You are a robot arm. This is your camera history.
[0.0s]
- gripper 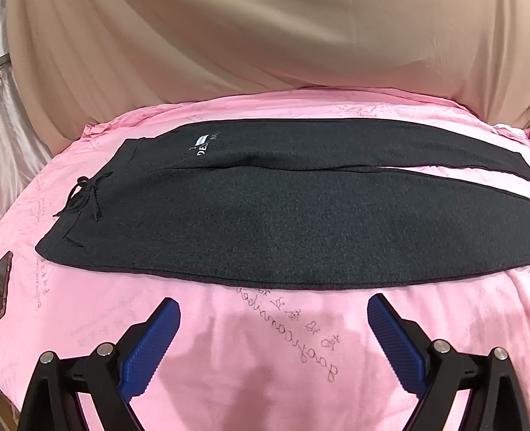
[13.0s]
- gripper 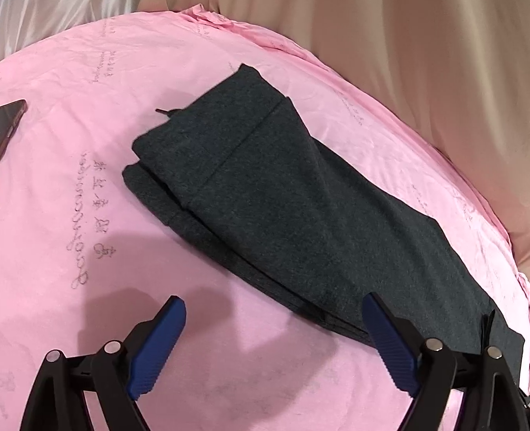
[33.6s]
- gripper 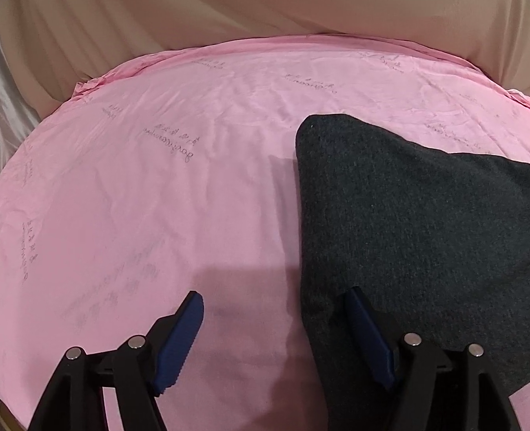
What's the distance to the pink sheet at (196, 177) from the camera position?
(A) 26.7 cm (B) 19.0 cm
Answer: B
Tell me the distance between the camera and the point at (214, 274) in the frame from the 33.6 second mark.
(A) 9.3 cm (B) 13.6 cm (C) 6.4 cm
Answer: B
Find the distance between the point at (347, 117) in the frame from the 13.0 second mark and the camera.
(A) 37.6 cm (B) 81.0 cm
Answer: A
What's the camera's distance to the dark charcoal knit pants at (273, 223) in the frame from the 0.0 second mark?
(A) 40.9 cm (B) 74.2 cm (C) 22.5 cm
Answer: C
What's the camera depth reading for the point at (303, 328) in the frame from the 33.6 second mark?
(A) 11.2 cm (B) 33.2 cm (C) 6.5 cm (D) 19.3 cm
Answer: A
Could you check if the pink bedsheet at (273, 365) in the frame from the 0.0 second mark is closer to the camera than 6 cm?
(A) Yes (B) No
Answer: B
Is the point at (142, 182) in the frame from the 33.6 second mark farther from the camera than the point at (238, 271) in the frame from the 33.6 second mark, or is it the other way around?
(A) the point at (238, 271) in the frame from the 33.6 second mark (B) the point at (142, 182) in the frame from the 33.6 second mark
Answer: B
